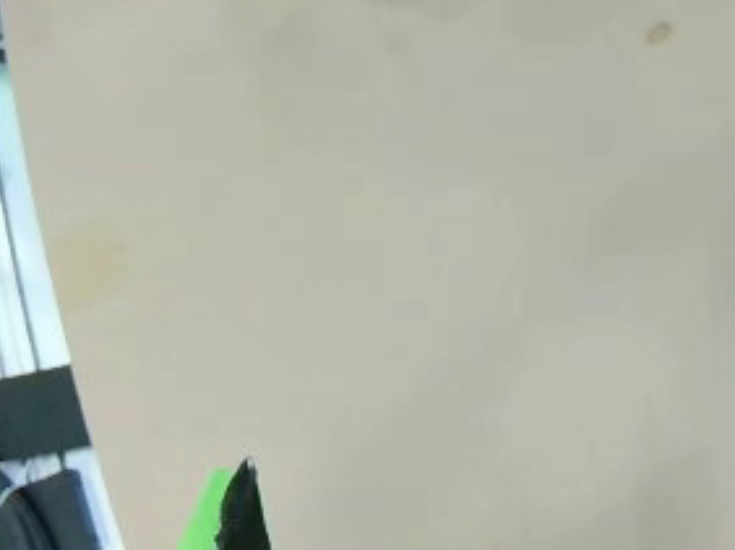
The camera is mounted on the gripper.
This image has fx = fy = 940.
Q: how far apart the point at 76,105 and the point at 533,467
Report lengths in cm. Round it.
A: 33 centimeters
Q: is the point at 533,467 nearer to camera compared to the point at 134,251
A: yes
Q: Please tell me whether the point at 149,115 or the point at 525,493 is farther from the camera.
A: the point at 149,115
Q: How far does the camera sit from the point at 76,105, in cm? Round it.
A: 54 centimeters
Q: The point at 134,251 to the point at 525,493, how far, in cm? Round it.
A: 24 centimeters
